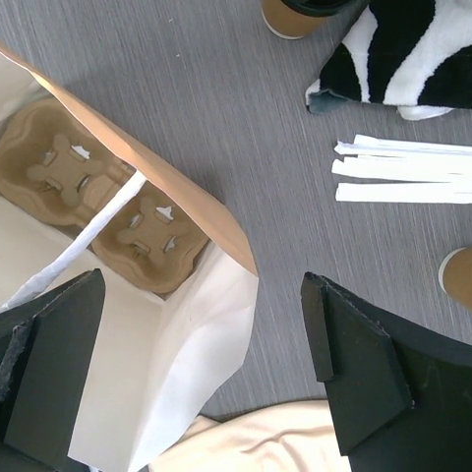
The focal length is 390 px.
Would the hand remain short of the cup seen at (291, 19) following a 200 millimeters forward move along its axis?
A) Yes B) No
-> A
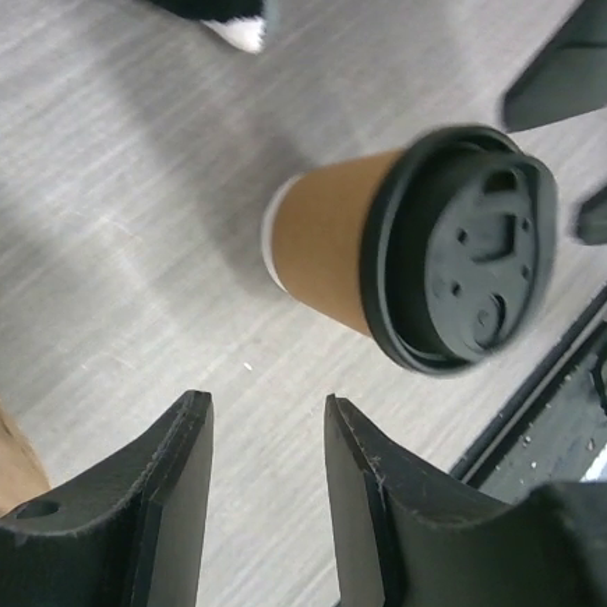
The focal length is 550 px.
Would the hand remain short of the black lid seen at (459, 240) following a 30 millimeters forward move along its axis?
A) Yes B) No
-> A
